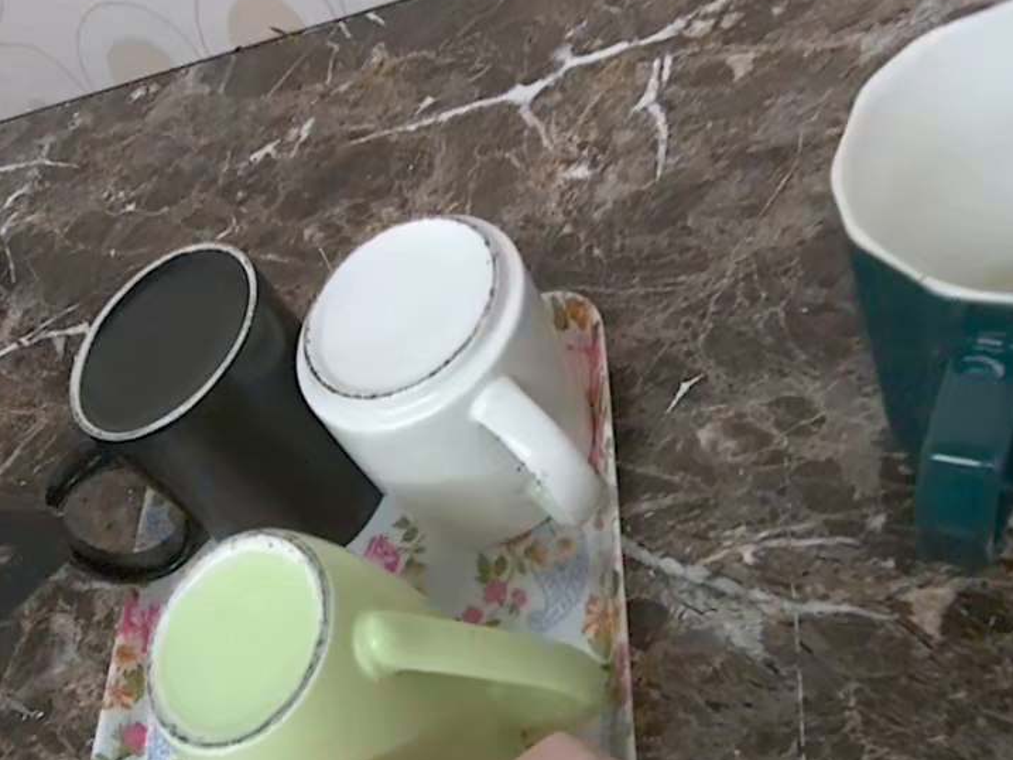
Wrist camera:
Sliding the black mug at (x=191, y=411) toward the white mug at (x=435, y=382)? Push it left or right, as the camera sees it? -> Right.
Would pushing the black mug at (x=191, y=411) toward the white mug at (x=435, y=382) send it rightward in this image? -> Yes.
